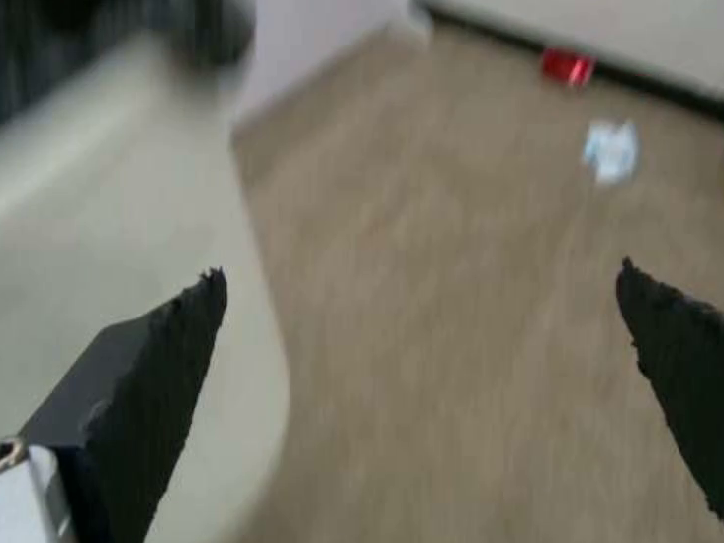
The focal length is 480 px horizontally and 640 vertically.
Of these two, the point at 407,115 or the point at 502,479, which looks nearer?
the point at 502,479

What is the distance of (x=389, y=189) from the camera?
3.107ft

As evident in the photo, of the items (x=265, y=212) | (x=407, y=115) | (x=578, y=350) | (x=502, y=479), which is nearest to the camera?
(x=502, y=479)

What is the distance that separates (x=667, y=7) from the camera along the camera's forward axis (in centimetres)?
104.3

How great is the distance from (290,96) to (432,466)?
30.97 inches

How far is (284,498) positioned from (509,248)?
49.5 centimetres

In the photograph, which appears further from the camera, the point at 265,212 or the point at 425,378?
the point at 265,212

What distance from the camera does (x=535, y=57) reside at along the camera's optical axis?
1282 mm

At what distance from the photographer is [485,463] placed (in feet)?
1.942

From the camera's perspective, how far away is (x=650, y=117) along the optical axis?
1084 millimetres

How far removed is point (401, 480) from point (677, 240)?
2.029ft

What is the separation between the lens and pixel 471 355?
0.696 m

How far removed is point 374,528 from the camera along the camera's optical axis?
0.550 metres

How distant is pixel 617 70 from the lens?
115.7cm

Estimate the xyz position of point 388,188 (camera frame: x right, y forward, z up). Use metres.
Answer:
(0.055, 0.951, 0.122)

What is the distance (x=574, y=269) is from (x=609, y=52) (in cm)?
59.7

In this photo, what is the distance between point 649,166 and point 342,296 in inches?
26.91

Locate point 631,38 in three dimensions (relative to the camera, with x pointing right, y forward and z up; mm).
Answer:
(643, 1115, 416)

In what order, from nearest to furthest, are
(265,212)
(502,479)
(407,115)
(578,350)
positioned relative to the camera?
1. (502,479)
2. (578,350)
3. (265,212)
4. (407,115)

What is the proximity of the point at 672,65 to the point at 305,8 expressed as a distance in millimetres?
853

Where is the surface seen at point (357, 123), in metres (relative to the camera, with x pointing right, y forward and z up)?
(-0.007, 1.108, 0.253)

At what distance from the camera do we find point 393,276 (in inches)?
31.57

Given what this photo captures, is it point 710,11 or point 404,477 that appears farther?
point 710,11
